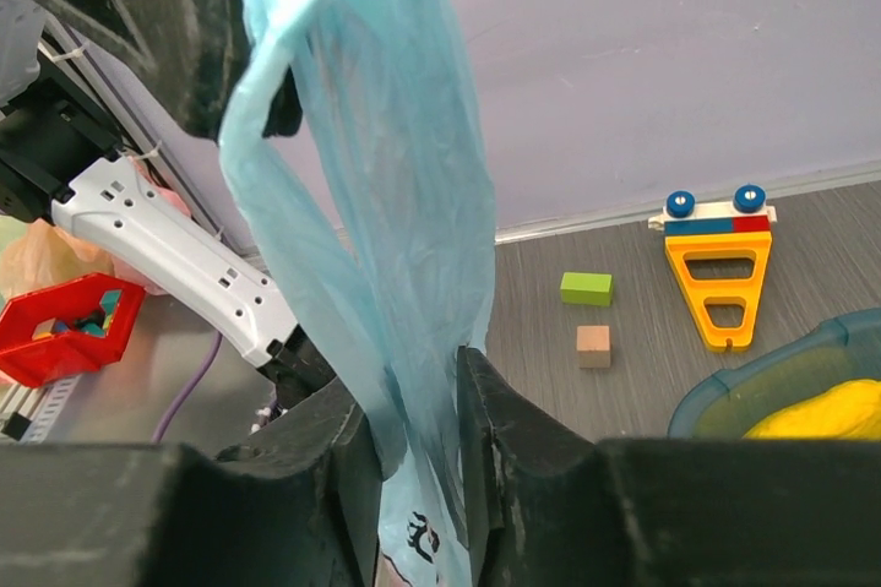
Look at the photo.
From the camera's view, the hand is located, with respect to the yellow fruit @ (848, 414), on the left.
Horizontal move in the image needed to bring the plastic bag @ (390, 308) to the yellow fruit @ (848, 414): right.
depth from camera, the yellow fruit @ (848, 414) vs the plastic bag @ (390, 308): farther
